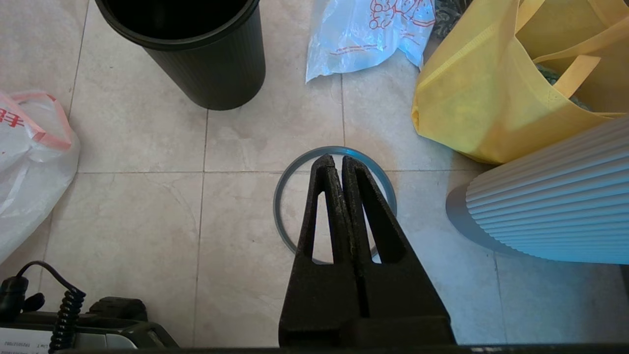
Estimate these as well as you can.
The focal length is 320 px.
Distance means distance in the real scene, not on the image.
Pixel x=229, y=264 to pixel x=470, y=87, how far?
0.56m
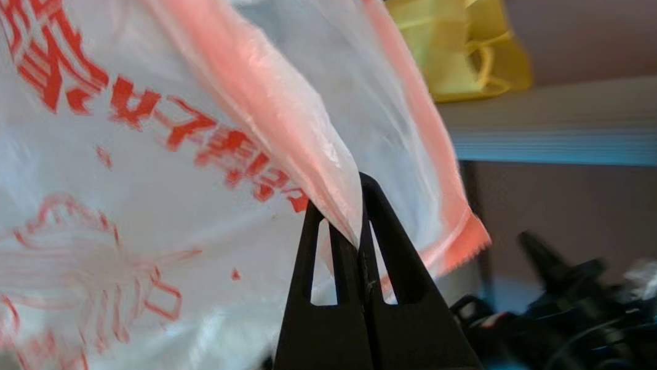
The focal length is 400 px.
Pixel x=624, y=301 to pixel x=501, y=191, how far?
0.90m
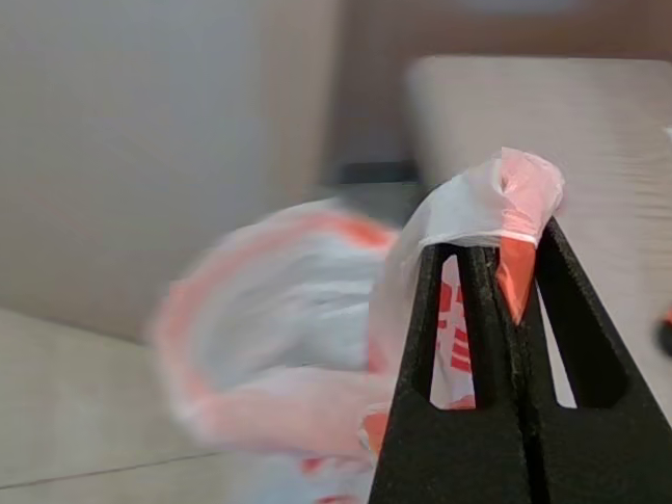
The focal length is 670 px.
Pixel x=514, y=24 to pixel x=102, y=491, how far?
0.85m
